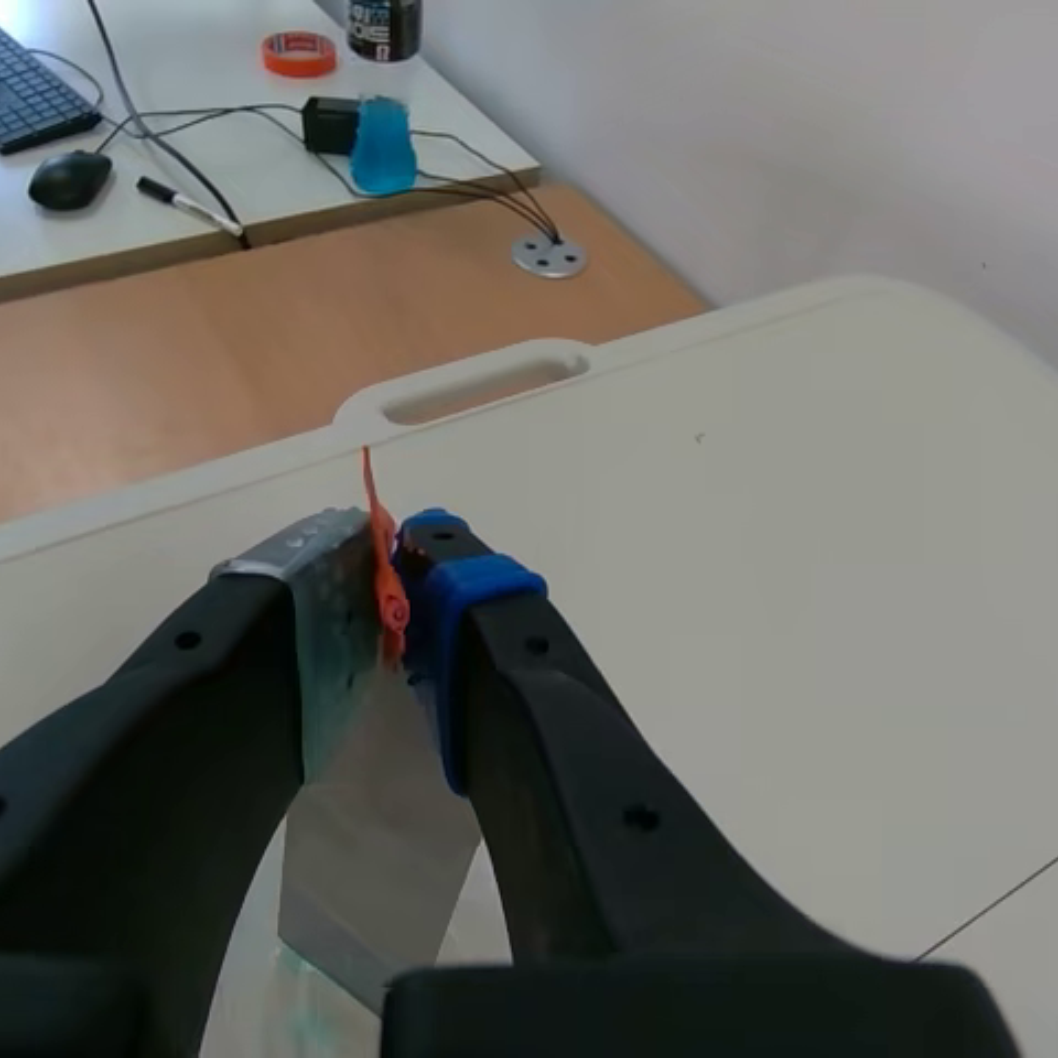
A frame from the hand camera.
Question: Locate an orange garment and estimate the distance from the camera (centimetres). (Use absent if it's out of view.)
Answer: absent

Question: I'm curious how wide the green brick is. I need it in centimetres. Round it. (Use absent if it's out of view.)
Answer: absent

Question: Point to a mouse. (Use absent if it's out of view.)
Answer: (69, 179)

